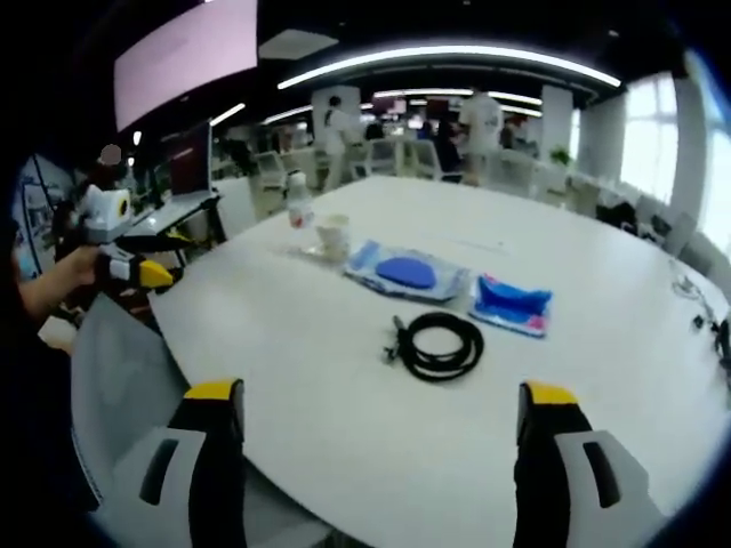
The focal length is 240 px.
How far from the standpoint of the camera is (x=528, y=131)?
370.6cm

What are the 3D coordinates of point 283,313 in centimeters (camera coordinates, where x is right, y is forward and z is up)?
(-14.9, 36.7, -5.7)

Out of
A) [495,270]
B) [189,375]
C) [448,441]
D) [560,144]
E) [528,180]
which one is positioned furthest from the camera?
[560,144]

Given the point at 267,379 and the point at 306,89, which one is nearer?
the point at 267,379

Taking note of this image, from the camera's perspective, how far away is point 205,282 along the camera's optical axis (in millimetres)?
455

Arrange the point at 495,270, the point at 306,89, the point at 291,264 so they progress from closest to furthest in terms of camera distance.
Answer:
1. the point at 495,270
2. the point at 291,264
3. the point at 306,89

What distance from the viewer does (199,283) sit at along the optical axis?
1.488 ft

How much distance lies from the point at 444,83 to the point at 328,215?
554.7 cm

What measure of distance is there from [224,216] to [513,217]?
2.02 metres

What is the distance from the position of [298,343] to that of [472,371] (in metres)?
0.23

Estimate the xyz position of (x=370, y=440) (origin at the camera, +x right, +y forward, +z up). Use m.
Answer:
(-0.006, 0.204, -0.162)

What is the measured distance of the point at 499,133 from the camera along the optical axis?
6.580ft

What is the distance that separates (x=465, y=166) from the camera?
230.5 centimetres

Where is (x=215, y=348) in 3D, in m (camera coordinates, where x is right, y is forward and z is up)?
(-0.248, 0.302, -0.109)

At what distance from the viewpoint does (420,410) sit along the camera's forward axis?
0.752 ft

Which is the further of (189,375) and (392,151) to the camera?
(392,151)

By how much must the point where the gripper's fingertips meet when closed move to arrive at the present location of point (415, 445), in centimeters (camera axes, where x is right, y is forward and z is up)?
(2.7, 6.8, -11.1)

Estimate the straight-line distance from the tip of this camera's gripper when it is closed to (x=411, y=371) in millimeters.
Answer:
154

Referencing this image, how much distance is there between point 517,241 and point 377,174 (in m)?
2.73

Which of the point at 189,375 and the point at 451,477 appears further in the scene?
the point at 189,375

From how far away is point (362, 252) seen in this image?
1.529 ft

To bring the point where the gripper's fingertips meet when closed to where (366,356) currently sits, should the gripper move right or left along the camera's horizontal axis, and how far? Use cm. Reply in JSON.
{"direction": "left", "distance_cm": 2.4}

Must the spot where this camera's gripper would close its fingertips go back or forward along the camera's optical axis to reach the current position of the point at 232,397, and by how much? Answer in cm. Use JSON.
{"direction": "back", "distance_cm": 5.0}

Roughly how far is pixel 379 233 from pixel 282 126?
18.265ft

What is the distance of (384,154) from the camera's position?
2839 mm

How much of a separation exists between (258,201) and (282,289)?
3.29 meters

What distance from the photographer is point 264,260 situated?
0.52 meters
